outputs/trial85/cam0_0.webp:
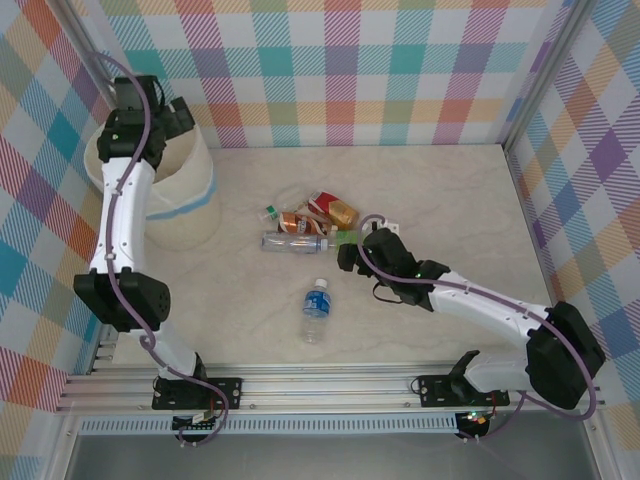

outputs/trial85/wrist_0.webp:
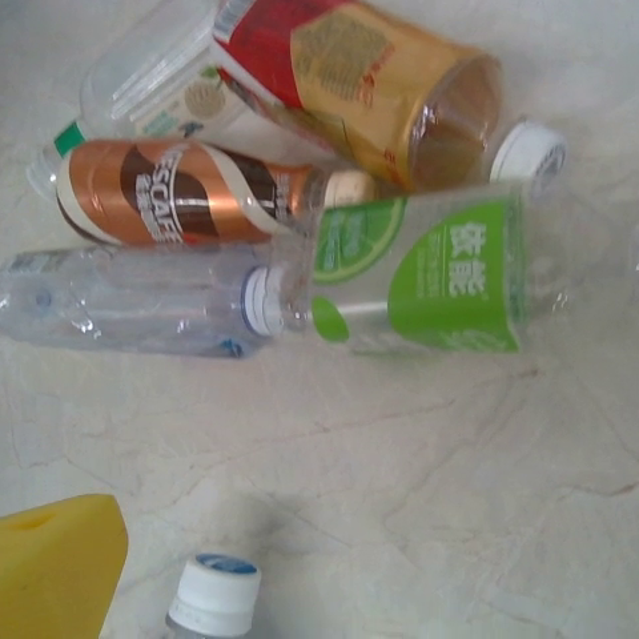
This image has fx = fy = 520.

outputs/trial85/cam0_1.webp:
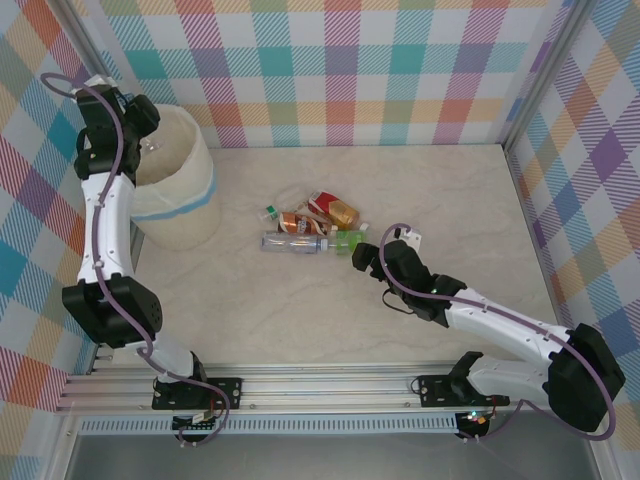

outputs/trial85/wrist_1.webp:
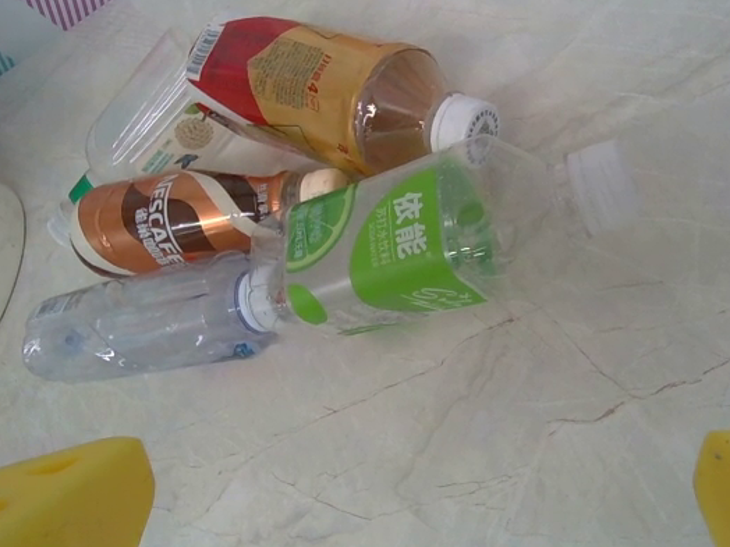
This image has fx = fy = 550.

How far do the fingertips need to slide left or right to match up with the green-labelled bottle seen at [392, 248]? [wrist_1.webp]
Left: 1.0cm.
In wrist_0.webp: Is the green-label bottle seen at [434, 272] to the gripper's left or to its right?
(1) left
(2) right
(2) right
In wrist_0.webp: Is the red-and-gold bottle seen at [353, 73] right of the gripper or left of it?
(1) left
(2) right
(1) left
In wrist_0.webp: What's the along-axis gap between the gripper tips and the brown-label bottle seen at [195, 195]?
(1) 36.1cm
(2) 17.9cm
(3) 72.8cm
(2) 17.9cm
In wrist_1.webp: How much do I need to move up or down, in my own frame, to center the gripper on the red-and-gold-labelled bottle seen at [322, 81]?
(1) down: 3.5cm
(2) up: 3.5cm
(2) up: 3.5cm
